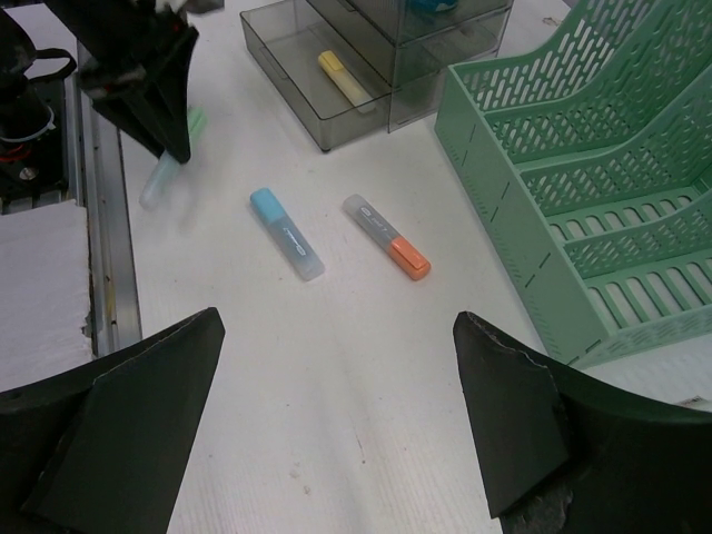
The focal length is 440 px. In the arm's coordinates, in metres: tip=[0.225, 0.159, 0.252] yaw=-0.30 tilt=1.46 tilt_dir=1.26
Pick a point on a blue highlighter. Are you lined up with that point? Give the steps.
Blue highlighter: pixel (286, 231)
Where the gripper would land if lowered vertically: (334, 454)
Offset right in the image ≈ -0.054 m
Offset up in the image ≈ 0.206 m
Image right, in the arm's axes = (cos(yaw), sin(yaw)) = (cos(-0.30), sin(-0.30)) = (0.955, -0.296)
Image up, in the arm's axes = (-sin(yaw), cos(yaw)) = (0.296, 0.955)
Move = offset right × image right + offset up × image up = -0.054 × (0.955, -0.296) + 0.206 × (0.296, 0.955) = (0.009, 0.213) m
Goal = tip + move = (0.225, 0.159) + (0.009, 0.213) = (0.234, 0.372) m
Distance to move = √(0.009² + 0.213²) = 0.213 m
Lined up (within 0.02 m)? 0.213 ≥ 0.02, so no
